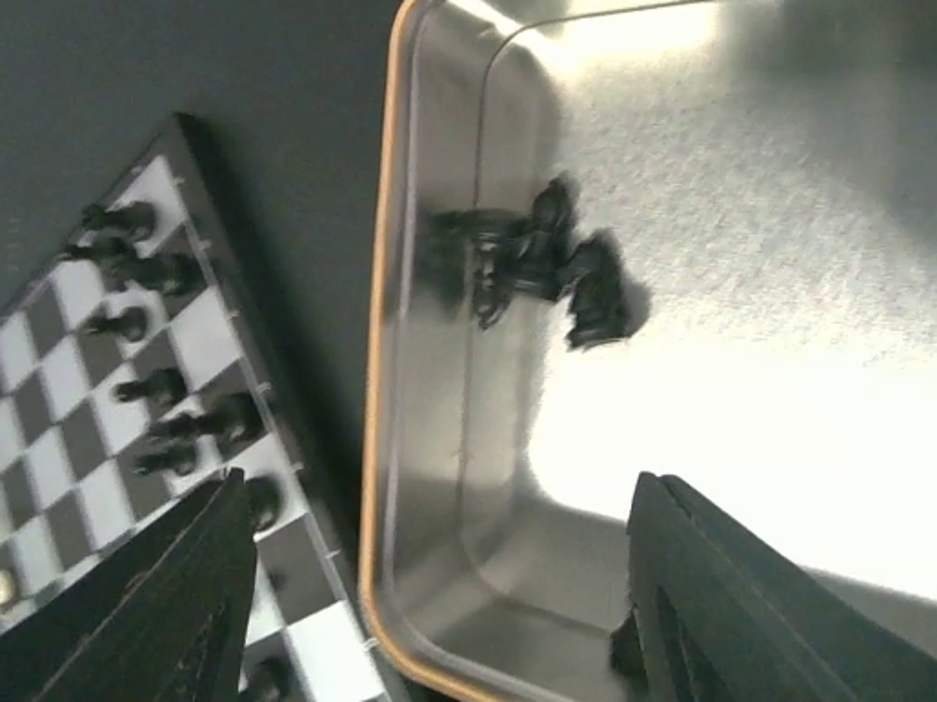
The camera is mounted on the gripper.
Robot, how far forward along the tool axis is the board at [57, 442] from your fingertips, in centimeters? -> 19.0 cm
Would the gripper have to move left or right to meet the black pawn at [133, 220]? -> left
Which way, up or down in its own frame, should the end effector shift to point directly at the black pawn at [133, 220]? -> down
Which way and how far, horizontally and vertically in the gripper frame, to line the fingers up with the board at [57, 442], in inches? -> left: 7.0 in and down: 5.9 in
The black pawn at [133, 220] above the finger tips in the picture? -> yes
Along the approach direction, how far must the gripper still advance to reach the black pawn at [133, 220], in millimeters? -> 200 mm
